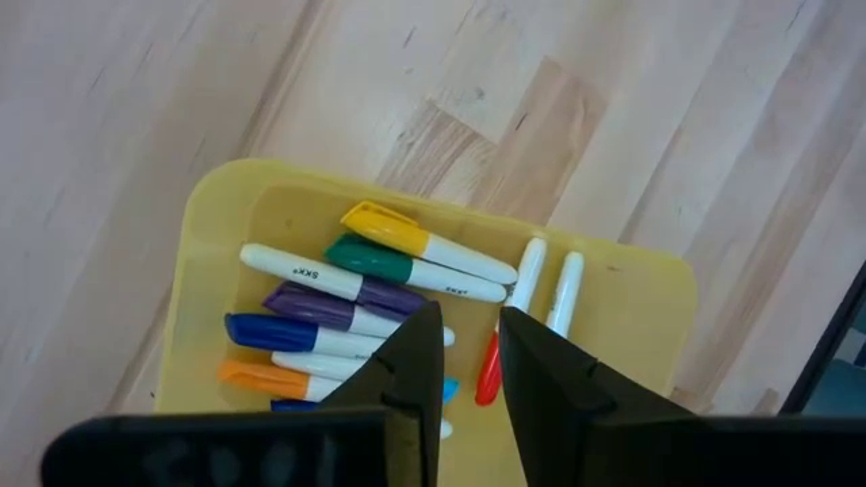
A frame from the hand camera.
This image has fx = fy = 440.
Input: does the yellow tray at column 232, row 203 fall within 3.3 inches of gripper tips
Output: no
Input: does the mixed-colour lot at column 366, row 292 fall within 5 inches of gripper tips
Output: yes
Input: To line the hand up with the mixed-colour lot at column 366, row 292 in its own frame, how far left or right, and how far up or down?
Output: 1.6 inches left / 1.1 inches down
